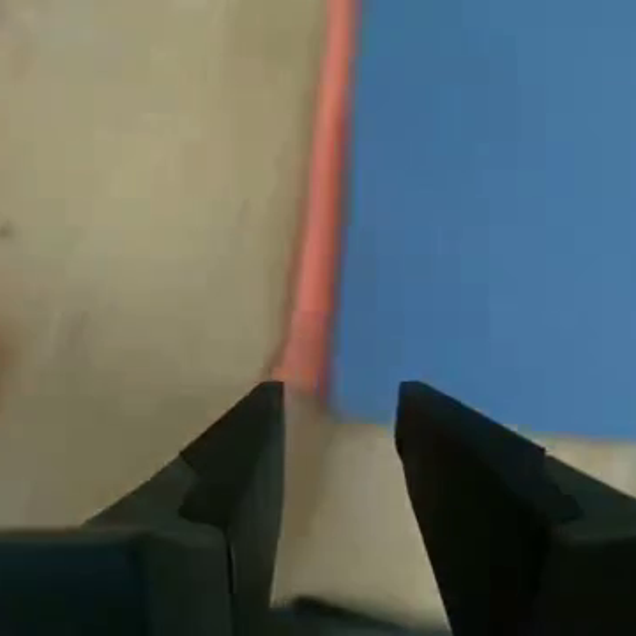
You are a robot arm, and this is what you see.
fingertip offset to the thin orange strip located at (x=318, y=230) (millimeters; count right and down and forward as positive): (-4, -29, 35)
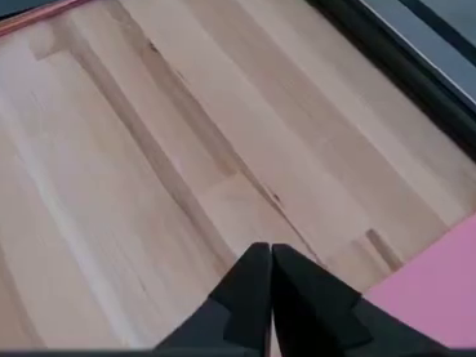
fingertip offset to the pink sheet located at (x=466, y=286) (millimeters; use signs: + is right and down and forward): (138, 89, 130)
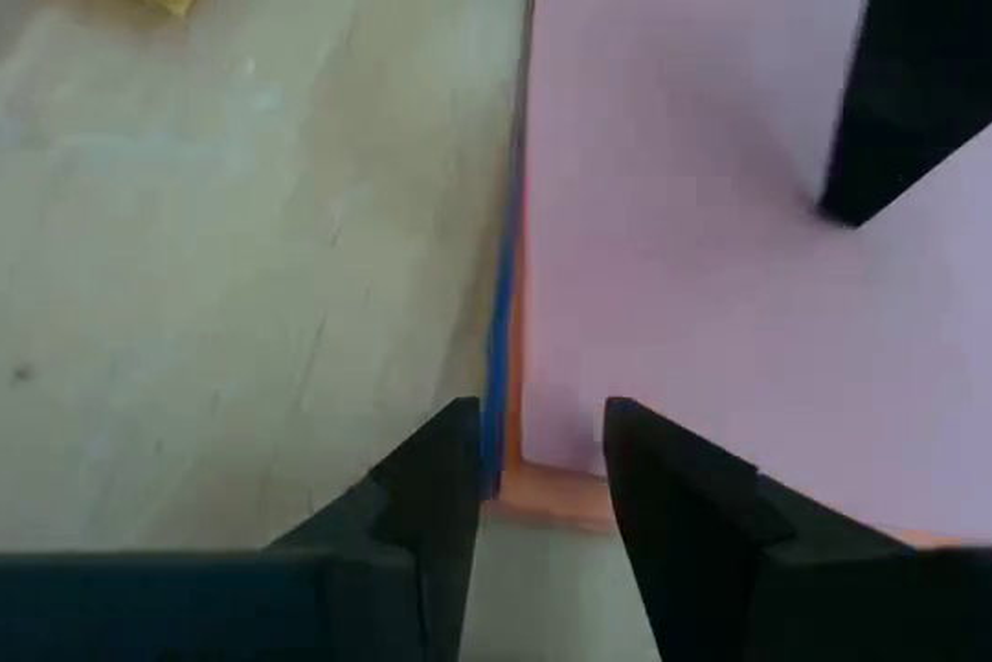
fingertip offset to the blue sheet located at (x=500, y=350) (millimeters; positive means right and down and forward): (-8, -9, 17)
